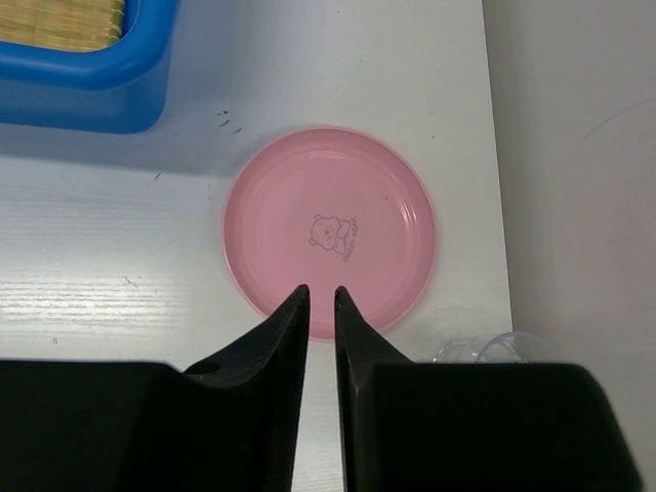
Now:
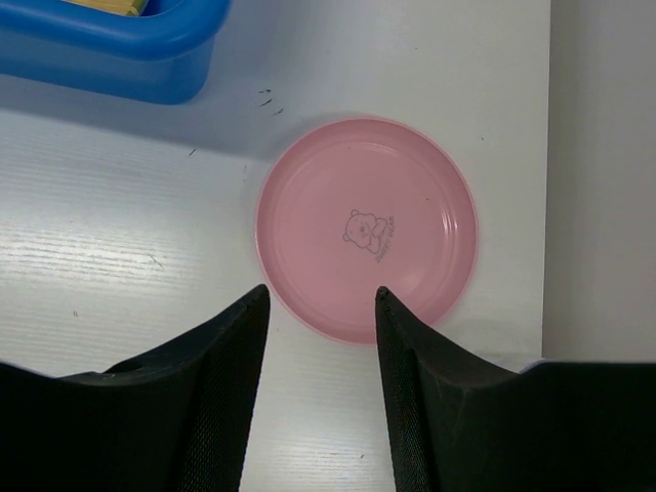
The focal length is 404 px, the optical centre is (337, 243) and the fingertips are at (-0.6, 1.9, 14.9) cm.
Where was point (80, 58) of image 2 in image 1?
[39, 97]
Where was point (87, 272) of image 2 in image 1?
[64, 299]
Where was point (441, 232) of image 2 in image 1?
[402, 228]
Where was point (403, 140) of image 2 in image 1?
[358, 146]
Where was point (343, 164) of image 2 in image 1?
[303, 173]
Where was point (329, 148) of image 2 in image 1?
[287, 159]
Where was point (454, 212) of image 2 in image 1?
[413, 209]
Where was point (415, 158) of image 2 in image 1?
[371, 161]
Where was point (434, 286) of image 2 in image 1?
[401, 279]
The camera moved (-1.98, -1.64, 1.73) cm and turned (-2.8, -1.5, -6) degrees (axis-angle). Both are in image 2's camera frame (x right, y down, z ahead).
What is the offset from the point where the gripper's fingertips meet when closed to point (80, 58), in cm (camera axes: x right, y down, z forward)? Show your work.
Same point in image 1: (39, 97)
Lens distortion: small
Corrected for the turn = (39, 97) rotated by (2.8, 1.5, 6) degrees = (67, 47)
Disparity in x = 67 - 80 = -13 px
Pixels from centre = 67 - 337 = -270 px
Depth = (focal length * move right - pixels from centre * move ahead) / disparity = (404 * (-1.98) - (-270) * 1.73) / (-13) = (-799.92 - (-467.1)) / (-13) = -332.82 / (-13) = 25.6 cm
Right of the camera ~ -16.5 cm
Down from the camera ~ -11.9 cm
From the fingertips = (right, down, depth) - fingertips = (-16.5, -11.9, 25.6) - (-0.6, 1.9, 14.9) = (-15.9, -13.8, 10.7) cm
Between the fingers? no
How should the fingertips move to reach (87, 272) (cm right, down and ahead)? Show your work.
Same point in image 1: (64, 299)
Lens distortion: small
Corrected for the turn = (64, 299) rotated by (2.8, 1.5, 6) degrees = (77, 251)
Disparity in y = 251 - 272 = -21 px
Pixels from centre = 251 - 243 = 8 px
Depth = (focal length * move down - pixels from centre * move ahead) / disparity = (404 * (-1.64) - 8 * 1.73) / (-21) = (-662.56 - 13.84) / (-21) = -676.4 / (-21) = 32.2 cm
Right of the camera ~ -20.2 cm
Down from the camera ~ 2.3 cm
From the fingertips = (right, down, depth) - fingertips = (-20.2, 2.3, 32.2) - (-0.6, 1.9, 14.9) = (-19.6, 0.4, 17.3) cm
Between the fingers? no
